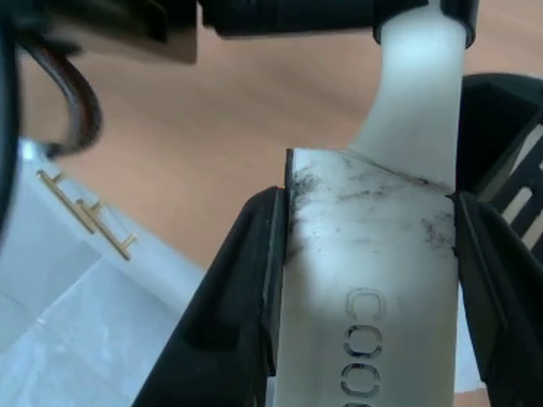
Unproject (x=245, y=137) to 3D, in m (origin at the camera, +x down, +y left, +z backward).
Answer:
(-0.072, 0.026, -0.533)

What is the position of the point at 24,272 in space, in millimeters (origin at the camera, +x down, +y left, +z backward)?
(164, 578, -1197)

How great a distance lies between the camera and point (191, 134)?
1.809 feet

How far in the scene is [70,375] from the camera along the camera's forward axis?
124.4 cm

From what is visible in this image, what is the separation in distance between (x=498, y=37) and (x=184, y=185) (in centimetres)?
42.2

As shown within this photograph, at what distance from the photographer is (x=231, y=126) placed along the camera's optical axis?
0.549m

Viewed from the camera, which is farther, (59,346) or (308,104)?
(59,346)

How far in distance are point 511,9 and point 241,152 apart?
0.410m

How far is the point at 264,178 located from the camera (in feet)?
1.613

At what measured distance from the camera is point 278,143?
520mm

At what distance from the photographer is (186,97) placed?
0.593 m

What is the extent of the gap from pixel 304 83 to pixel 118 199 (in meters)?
0.246

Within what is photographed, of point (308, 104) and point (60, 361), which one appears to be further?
point (60, 361)

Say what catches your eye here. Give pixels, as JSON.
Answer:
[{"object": "blade", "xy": [372, 321]}]

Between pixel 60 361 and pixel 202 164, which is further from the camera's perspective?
pixel 60 361

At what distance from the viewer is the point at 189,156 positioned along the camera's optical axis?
0.532 metres

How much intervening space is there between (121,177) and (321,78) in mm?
254

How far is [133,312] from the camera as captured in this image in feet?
4.319
